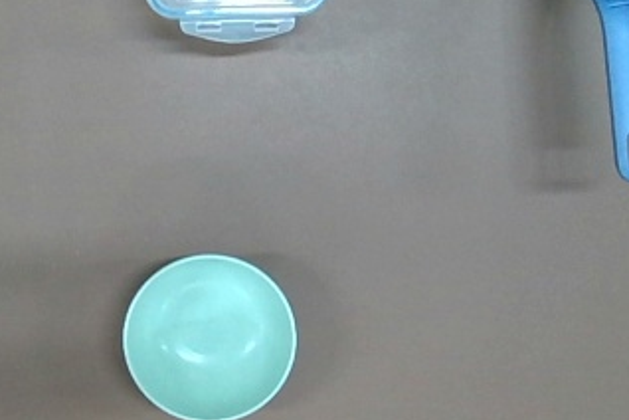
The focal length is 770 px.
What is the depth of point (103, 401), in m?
0.656
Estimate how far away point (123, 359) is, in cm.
64.9
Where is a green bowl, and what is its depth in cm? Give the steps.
Location: (210, 325)
Opposite edges: (123, 338), (295, 338)
Size in the image = 295 - 123 = 172 px
True size ≈ 13.8 cm
Distance from the camera = focal length * true size / size in the image = 770 * 13.8 / 172 = 61.8 cm
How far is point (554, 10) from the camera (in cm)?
60.8
